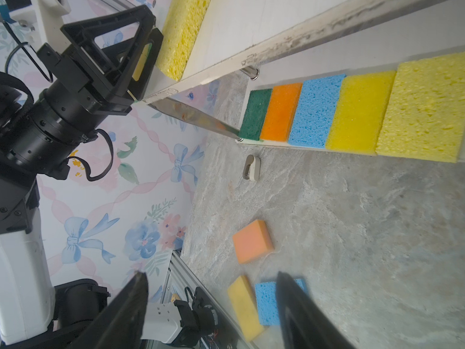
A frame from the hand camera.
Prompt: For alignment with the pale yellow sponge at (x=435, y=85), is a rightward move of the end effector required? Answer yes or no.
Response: yes

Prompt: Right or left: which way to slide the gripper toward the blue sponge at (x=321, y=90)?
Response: right

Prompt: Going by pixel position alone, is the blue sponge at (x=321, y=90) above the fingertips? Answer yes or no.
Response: yes

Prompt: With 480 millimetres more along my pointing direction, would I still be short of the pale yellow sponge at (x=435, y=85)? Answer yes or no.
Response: no

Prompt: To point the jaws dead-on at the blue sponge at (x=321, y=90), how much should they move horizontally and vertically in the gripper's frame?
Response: 20.7 centimetres right, then 4.1 centimetres up

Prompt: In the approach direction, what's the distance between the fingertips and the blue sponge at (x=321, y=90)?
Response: ~32.8 centimetres

